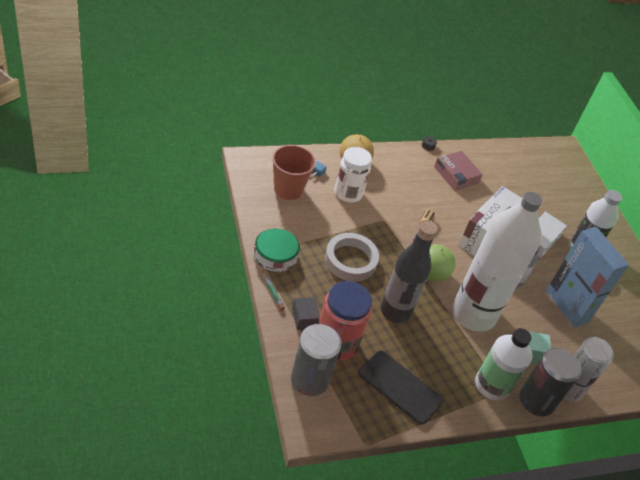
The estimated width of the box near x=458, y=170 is 0.09 meters.
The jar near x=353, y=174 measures 0.06 meters across.
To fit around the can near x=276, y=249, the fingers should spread 0.08 meters.
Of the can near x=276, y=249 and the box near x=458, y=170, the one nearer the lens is the can.
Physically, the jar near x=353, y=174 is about 0.11 meters in length.
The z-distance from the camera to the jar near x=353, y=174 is 1.60 meters.
